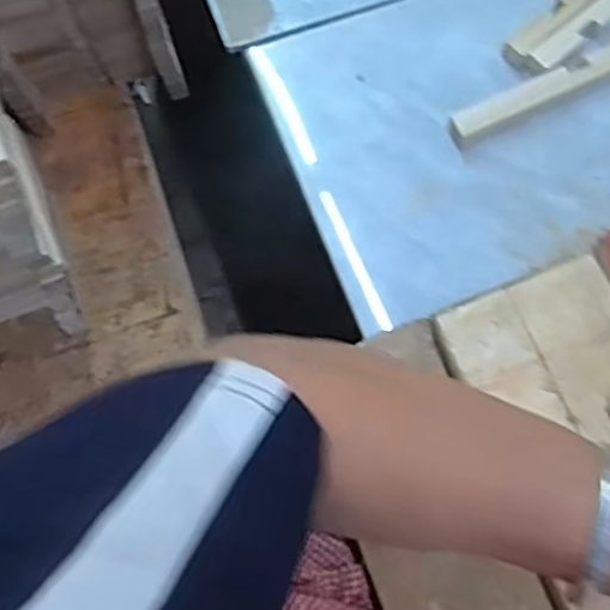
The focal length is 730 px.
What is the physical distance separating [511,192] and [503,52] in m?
0.107

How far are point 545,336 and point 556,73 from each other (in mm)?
201

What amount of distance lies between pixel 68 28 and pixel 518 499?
62.9 centimetres

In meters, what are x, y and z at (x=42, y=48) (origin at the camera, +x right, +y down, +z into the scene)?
(-0.253, -0.250, 0.716)

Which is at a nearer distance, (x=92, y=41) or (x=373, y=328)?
(x=373, y=328)

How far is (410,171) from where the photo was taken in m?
0.497

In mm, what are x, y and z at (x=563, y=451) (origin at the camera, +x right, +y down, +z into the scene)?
(95, 53, 266)

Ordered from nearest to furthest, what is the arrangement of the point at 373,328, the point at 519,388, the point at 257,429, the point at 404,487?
the point at 257,429 → the point at 404,487 → the point at 519,388 → the point at 373,328

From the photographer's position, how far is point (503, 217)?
487 millimetres

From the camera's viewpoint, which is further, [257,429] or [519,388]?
[519,388]

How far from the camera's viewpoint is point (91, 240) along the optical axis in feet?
2.458

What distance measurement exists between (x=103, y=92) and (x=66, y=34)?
0.087 m

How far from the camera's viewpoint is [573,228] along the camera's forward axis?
1.569 ft

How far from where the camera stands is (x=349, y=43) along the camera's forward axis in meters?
0.523

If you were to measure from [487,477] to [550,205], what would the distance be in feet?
0.917

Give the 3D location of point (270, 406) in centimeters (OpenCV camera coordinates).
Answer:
(-1.0, 3.1, 23.2)

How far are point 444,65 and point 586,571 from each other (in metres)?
0.372

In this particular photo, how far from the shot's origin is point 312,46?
20.60 inches

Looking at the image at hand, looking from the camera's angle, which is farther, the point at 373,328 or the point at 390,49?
the point at 390,49

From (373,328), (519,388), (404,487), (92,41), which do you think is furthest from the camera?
(92,41)

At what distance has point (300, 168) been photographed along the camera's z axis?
502 mm

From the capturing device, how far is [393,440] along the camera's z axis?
0.867ft

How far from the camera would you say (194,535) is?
192 millimetres
